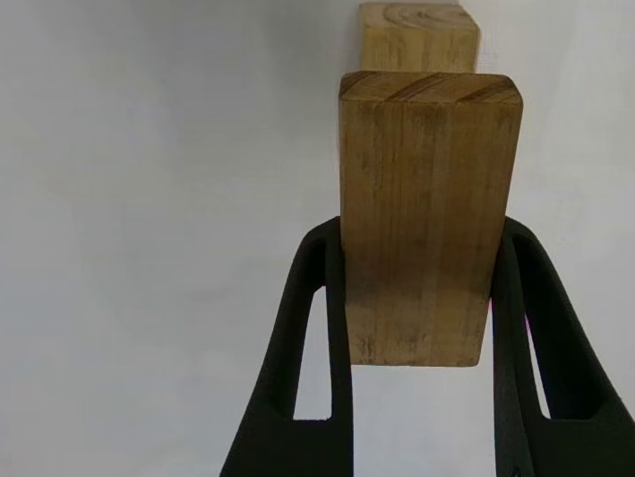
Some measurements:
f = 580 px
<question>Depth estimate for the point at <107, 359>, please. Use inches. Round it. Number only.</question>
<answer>10</answer>
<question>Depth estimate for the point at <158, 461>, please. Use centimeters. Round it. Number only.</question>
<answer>29</answer>
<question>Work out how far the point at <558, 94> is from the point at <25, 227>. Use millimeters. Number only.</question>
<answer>195</answer>
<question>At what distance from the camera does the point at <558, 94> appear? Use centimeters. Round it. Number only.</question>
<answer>19</answer>
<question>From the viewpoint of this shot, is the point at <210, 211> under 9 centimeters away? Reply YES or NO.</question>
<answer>NO.</answer>
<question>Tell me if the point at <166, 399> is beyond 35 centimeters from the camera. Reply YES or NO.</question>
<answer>NO.</answer>
